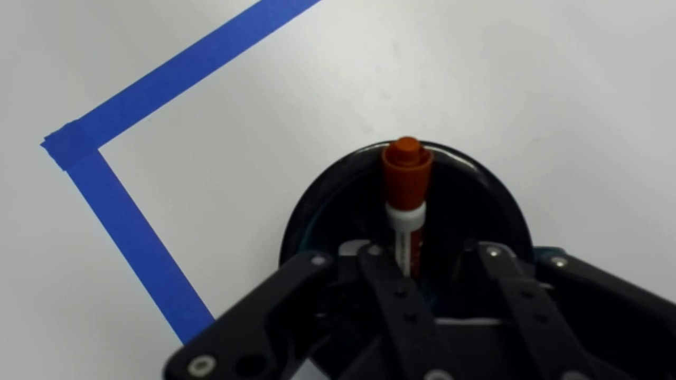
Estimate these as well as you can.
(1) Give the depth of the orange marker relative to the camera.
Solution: 5.1 inches
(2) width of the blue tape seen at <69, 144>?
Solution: 1.0 inches
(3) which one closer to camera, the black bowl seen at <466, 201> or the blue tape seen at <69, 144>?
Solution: The black bowl
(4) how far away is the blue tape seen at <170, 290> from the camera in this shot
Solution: 9.4 inches
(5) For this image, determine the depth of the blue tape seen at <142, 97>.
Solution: 9.9 inches
